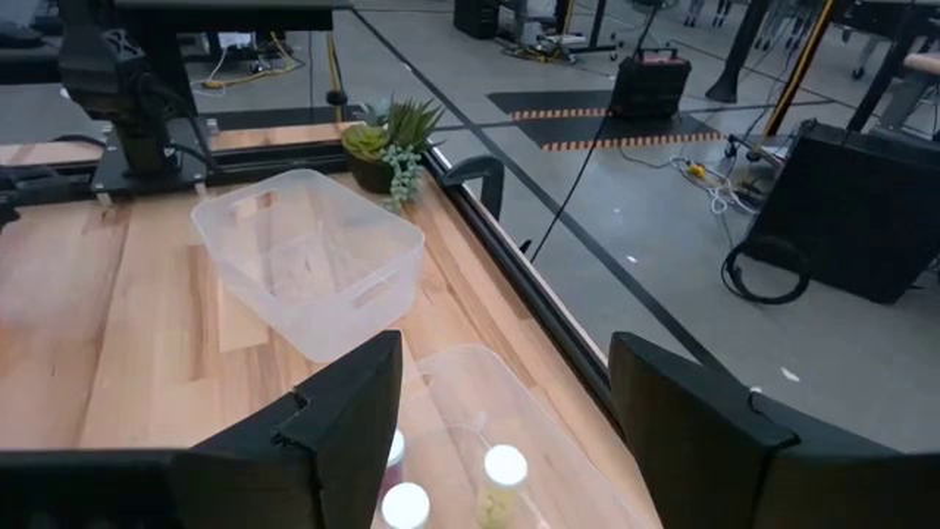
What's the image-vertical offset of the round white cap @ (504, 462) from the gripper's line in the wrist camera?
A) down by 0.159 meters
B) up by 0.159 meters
A
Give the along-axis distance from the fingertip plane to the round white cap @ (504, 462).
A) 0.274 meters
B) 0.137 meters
B
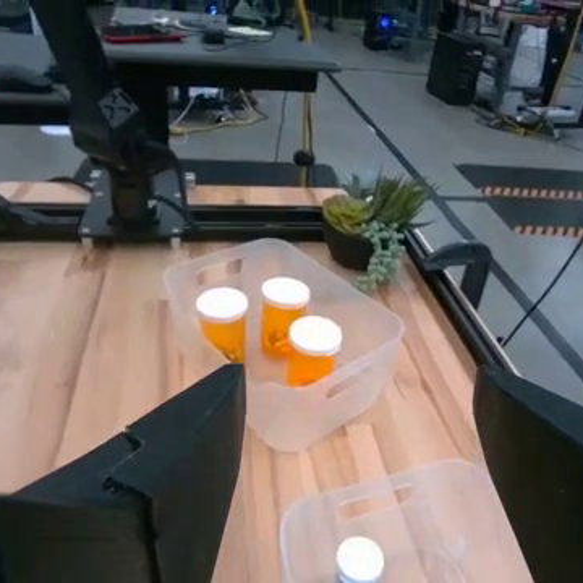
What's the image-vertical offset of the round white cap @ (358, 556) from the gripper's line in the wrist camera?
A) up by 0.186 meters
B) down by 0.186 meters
B
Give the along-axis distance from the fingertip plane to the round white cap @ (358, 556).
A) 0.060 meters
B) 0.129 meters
B
